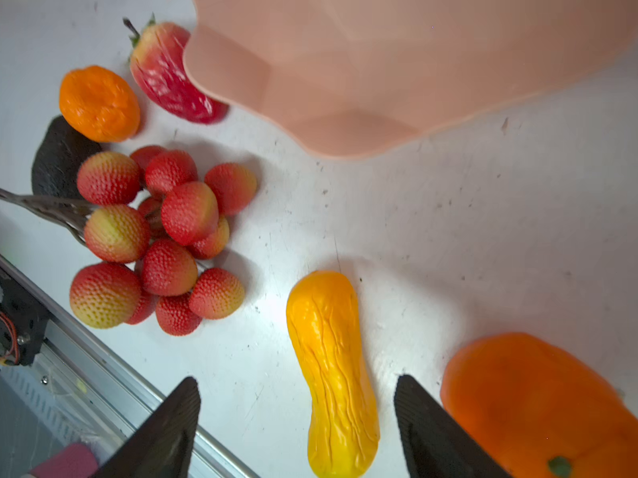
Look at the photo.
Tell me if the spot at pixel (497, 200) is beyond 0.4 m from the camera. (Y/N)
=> N
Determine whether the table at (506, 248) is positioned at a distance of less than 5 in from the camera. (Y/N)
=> N
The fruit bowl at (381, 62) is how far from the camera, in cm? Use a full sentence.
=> The fruit bowl at (381, 62) lies at roughly 17 cm from the camera.
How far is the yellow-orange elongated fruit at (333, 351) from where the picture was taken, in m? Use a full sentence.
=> The camera is separated from the yellow-orange elongated fruit at (333, 351) by 0.16 m.
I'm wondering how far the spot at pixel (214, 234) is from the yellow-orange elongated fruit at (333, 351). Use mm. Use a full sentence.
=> Taking depth into account, the yellow-orange elongated fruit at (333, 351) and the spot at pixel (214, 234) are 112 mm apart.
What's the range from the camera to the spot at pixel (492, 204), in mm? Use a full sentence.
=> The z-distance from the camera to the spot at pixel (492, 204) is 172 mm.
